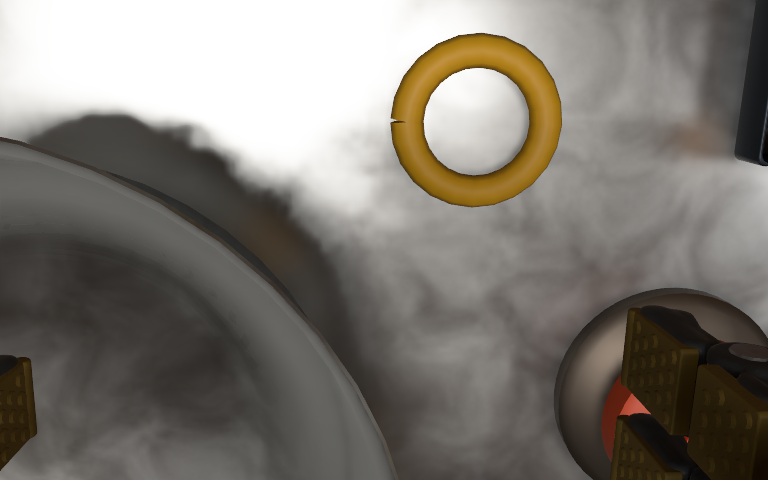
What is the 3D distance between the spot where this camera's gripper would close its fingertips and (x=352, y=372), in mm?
325

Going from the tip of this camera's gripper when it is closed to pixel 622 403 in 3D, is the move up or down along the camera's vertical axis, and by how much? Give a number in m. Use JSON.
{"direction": "down", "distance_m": 0.062}

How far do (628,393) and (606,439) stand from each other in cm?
3.8

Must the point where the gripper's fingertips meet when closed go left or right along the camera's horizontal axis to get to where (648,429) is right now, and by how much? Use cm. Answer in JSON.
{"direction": "right", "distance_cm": 6.9}

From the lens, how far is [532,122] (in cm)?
43.8

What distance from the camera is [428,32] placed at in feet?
1.427

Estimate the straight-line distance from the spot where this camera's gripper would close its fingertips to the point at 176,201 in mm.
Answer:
248

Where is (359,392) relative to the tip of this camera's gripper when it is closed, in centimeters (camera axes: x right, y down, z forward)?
(0.1, 3.0, 15.0)

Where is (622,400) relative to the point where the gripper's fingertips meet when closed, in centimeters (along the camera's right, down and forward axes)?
(15.4, 6.1, 27.2)

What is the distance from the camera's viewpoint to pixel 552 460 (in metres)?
0.508

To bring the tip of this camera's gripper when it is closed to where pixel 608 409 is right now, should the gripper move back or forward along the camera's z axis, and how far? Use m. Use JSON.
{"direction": "forward", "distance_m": 0.286}

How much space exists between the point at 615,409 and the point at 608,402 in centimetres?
1.1

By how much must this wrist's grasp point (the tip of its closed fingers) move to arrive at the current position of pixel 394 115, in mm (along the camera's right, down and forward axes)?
(18, -109, 267)

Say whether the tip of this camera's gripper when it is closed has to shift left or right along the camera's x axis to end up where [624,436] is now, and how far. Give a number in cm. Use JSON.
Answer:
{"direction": "right", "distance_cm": 6.5}

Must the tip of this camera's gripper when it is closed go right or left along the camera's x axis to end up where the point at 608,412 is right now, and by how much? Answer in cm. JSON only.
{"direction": "right", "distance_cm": 15.0}

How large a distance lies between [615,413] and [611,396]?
0.044 feet

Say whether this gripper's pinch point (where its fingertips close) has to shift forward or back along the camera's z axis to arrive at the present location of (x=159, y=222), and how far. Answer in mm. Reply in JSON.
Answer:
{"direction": "forward", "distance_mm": 252}

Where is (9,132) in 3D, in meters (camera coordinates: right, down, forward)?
(-0.224, -0.064, 0.438)

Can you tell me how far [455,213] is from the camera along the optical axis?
0.462 m

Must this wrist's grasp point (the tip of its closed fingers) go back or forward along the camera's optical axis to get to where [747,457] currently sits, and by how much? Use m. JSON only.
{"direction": "back", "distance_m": 0.049}
